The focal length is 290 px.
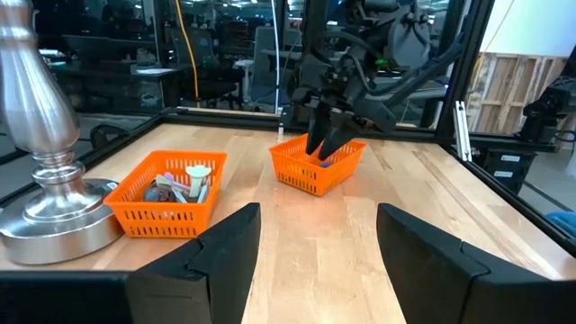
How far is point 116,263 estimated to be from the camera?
0.311 m

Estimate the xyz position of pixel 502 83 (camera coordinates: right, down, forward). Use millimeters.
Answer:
(2330, -900, 3169)

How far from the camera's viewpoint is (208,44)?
3086 mm

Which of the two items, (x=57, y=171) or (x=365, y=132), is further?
(x=365, y=132)

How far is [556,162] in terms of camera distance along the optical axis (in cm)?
313.7

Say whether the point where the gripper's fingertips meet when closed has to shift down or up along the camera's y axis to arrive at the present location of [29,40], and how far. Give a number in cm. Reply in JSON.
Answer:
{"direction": "up", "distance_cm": 13.7}

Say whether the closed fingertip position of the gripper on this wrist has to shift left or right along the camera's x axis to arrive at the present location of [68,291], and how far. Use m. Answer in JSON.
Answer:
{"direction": "left", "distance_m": 0.038}

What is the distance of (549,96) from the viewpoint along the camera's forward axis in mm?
708

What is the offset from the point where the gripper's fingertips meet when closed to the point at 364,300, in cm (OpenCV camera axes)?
(6.4, 11.6, 18.0)

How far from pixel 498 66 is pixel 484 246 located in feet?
11.659

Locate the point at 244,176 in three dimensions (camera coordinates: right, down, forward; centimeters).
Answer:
(-8.2, 2.1, 51.6)

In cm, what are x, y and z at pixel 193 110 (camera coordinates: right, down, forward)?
(-28.8, -16.2, 85.8)

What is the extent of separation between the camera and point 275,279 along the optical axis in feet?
1.004

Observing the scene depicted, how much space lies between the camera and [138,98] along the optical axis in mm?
2588

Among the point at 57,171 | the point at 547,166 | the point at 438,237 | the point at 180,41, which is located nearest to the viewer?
the point at 438,237

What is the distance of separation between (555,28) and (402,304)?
3.755m

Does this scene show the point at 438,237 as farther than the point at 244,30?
No

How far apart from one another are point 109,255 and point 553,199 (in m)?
3.117

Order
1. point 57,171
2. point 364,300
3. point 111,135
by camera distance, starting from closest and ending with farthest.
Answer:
point 364,300 < point 57,171 < point 111,135

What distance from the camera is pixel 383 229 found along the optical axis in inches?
3.87

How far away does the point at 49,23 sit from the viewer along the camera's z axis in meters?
2.688

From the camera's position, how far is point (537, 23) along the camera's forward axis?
8.702ft

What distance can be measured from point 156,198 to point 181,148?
0.287 meters

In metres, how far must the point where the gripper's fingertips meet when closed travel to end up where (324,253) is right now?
0.255

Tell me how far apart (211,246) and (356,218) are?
1.228 ft

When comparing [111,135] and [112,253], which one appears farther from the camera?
[111,135]

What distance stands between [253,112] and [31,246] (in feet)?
2.169
